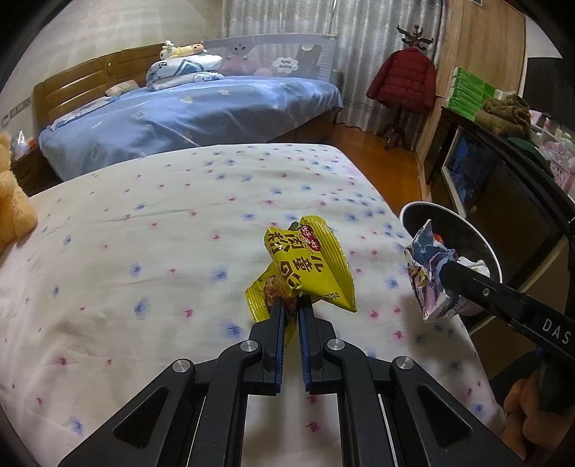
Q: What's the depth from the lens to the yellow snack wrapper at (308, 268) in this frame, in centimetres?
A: The depth is 11.1 cm.
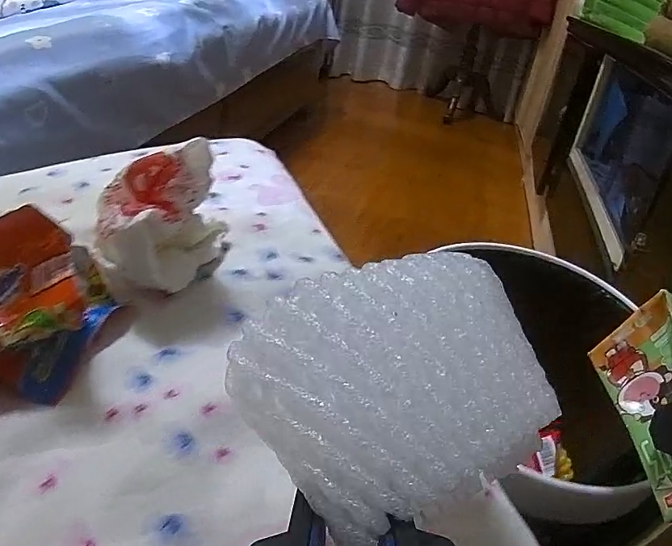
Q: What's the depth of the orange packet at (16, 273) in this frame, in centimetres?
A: The depth is 16.8 cm.
